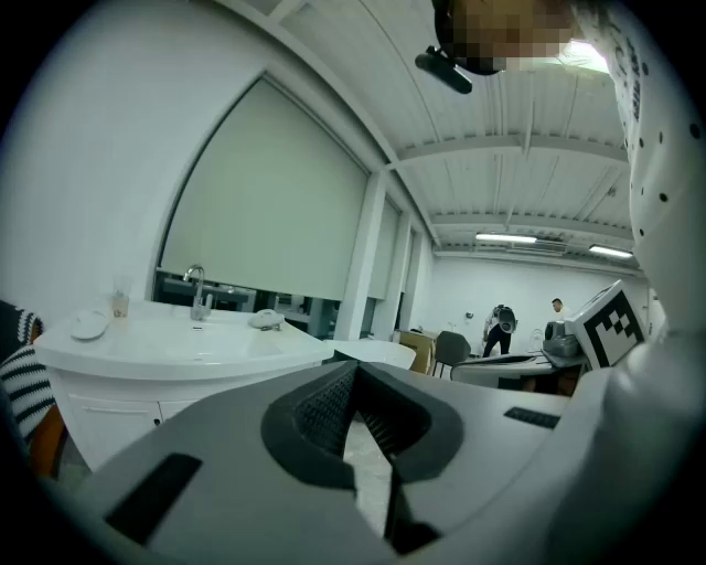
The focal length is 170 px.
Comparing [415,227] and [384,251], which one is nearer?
[384,251]

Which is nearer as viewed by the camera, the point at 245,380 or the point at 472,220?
the point at 245,380

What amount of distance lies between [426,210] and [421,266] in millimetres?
1177

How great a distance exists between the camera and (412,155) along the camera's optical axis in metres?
1.657

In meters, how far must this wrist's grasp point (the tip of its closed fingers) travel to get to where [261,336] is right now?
0.807

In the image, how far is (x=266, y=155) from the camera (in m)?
0.931

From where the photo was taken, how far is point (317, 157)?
127.4 centimetres

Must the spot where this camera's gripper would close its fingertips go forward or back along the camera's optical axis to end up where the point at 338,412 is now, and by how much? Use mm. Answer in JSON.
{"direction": "back", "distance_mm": 41}

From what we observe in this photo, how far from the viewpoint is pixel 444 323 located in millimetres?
3850

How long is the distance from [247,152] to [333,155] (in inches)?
34.47

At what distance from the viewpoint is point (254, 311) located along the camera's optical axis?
1.301 meters

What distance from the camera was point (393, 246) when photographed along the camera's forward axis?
103.80 inches

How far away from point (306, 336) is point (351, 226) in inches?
51.60

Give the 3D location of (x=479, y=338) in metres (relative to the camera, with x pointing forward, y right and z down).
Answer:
(3.355, 3.015, 1.406)

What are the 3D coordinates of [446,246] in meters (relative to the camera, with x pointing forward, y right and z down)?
(4.059, 2.436, -0.902)

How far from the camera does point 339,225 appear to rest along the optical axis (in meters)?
1.628

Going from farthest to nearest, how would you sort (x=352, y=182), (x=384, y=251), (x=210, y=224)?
(x=384, y=251), (x=352, y=182), (x=210, y=224)

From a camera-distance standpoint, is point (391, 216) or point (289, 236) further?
point (391, 216)

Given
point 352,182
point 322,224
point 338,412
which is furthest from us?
point 352,182

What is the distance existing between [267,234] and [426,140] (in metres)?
2.026

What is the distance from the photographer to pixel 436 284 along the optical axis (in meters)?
4.123

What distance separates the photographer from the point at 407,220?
264.8 cm

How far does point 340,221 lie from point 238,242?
0.992m

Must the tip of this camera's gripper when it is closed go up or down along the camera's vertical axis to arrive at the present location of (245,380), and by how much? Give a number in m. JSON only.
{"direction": "down", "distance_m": 0.264}

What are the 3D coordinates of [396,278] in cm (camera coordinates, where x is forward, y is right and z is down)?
(258.4, 66.2, -2.8)

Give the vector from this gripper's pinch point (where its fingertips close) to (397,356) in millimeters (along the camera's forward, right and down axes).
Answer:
(1388, 407, 691)

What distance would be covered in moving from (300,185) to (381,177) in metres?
1.139
